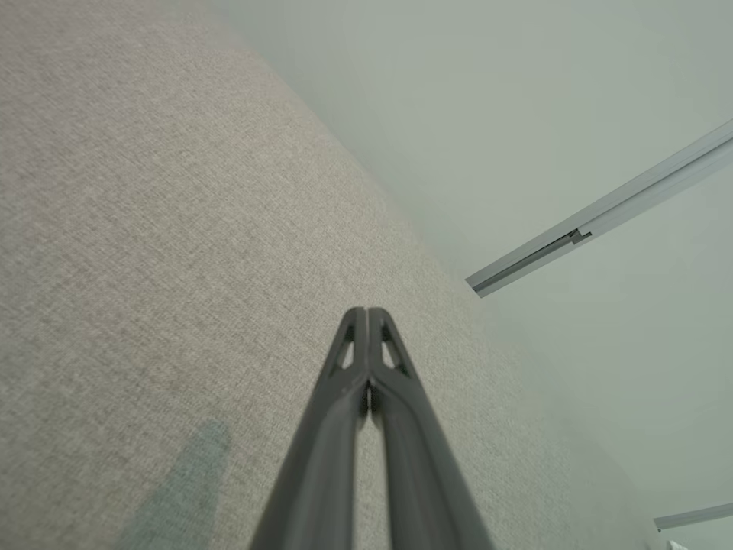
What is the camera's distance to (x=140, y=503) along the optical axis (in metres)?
0.115

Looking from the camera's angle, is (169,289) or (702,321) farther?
(702,321)

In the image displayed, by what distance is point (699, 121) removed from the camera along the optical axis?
21.28 inches

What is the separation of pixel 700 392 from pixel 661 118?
2.049ft

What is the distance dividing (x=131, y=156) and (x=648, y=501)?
1.394 metres

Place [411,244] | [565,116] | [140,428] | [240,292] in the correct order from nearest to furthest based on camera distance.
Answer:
[140,428], [240,292], [411,244], [565,116]

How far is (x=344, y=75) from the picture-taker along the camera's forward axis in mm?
612

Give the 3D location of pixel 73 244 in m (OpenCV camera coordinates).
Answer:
(-0.109, -0.011, 0.140)

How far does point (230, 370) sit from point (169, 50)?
22.5cm

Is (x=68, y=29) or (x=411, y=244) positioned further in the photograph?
(x=411, y=244)

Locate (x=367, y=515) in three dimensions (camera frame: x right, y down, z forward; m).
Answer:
(0.001, 0.110, 0.166)

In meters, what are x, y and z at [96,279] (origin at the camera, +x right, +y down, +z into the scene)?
(-0.100, 0.002, 0.139)

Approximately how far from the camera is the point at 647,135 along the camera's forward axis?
1.869 ft

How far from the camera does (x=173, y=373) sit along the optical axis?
0.141 meters

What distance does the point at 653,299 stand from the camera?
0.709 meters

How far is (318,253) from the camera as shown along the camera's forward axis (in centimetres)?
24.2

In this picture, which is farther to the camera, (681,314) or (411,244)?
(681,314)

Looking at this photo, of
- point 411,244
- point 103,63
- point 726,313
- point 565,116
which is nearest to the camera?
point 103,63

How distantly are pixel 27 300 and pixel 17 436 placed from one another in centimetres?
4.3

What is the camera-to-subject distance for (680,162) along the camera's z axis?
1.882 feet

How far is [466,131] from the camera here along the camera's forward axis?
0.623 metres

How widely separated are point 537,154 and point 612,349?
46.7 centimetres

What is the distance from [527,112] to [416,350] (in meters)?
0.502
